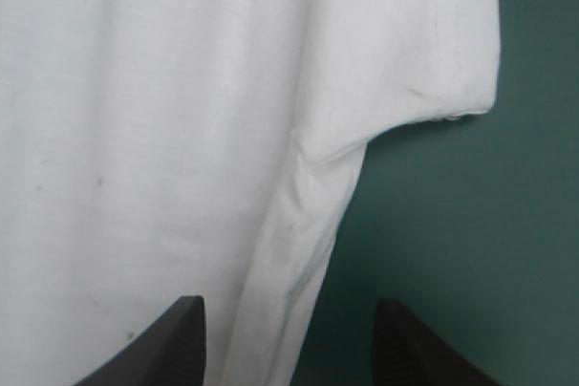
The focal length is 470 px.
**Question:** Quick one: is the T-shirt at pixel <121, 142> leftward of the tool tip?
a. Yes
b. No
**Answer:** a

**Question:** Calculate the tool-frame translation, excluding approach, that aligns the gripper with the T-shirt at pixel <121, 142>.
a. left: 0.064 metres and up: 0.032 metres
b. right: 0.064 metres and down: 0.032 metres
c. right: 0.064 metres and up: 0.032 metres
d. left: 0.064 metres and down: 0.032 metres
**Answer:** a

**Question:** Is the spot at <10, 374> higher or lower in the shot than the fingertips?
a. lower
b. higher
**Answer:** a

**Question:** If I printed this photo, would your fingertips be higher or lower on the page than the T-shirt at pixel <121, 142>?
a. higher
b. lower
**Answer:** b

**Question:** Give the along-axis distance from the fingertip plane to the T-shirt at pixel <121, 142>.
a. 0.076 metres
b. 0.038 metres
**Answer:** a

